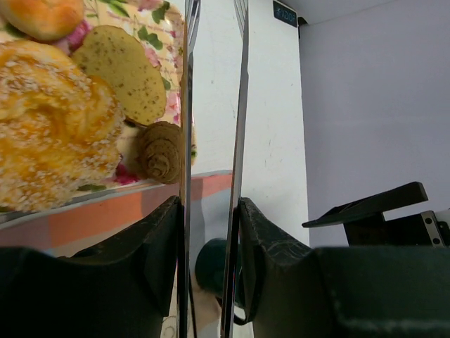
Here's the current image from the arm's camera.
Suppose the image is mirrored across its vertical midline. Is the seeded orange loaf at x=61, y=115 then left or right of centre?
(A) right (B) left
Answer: A
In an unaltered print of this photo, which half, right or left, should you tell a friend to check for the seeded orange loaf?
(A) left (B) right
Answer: A
